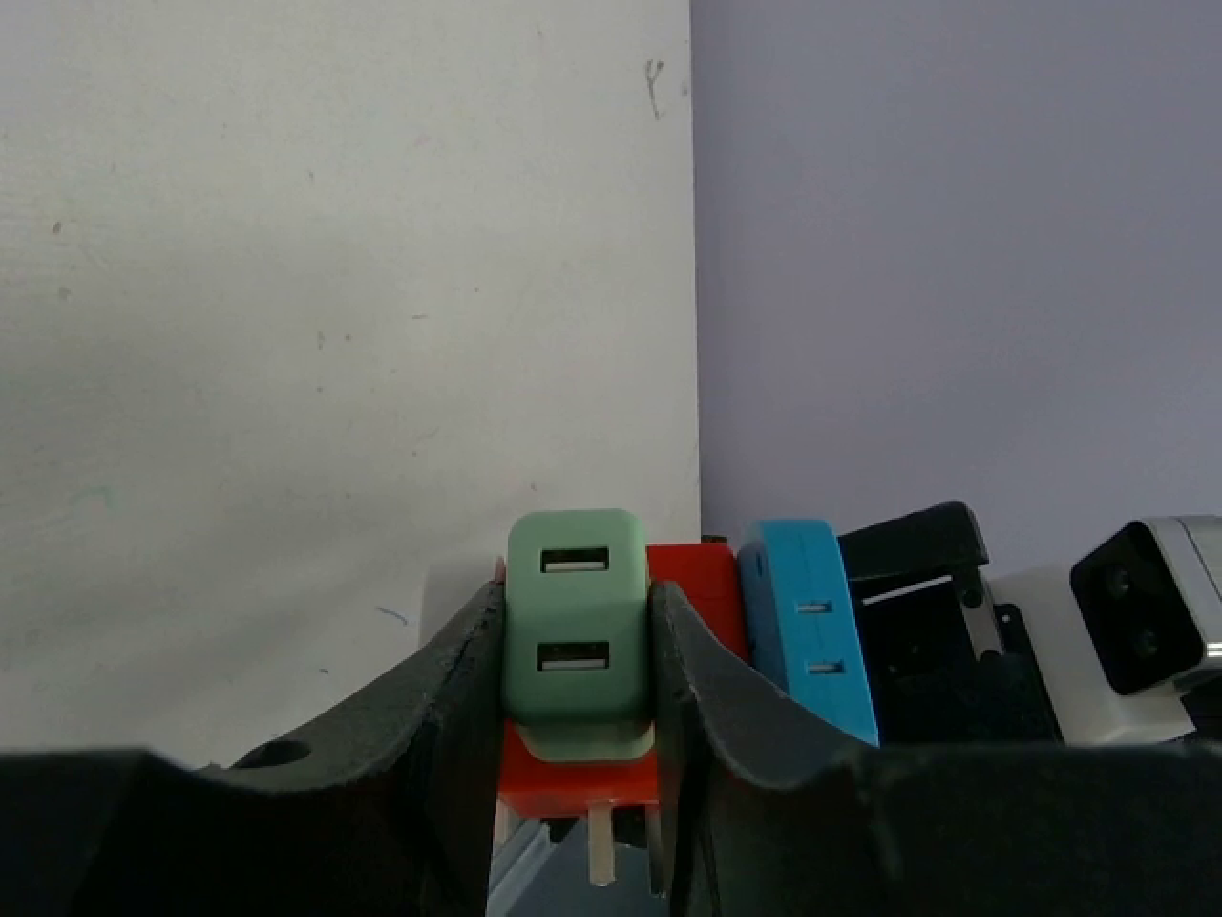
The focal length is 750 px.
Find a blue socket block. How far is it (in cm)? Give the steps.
Location: (791, 568)
Opposite edges: (751, 647), (856, 625)
Apparent span = √((856 − 751)² + (647 − 625)²) = 107 px
Real span ≈ 2.4 cm
Depth = focal length × real span / apparent span = 750 × 2.4 / 107 = 16.8 cm
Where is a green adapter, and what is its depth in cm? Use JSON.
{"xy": [575, 688], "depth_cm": 12.2}
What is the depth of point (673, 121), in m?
0.635
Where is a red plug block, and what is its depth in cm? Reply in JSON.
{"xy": [537, 788], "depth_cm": 15.7}
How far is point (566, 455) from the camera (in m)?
0.502
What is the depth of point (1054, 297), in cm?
63.8
